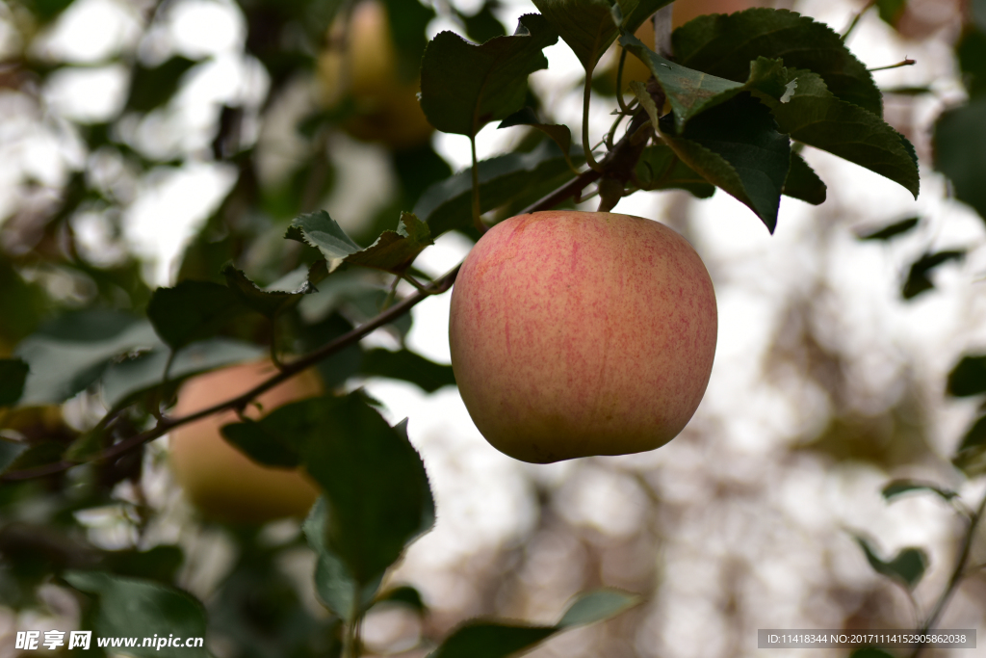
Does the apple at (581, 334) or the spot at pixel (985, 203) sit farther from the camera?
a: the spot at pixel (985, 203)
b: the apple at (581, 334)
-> a
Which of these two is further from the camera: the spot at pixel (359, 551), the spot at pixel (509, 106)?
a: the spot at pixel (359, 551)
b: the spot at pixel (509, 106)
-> b
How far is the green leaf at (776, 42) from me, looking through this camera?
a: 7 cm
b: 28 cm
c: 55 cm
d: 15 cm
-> b
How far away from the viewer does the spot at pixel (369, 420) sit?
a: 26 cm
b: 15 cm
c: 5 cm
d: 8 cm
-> a
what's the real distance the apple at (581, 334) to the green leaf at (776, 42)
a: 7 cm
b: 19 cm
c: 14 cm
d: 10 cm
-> d
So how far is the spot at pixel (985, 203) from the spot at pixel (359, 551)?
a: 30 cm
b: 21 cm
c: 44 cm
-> a
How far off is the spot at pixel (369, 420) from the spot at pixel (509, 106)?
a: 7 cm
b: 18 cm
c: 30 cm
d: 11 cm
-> d
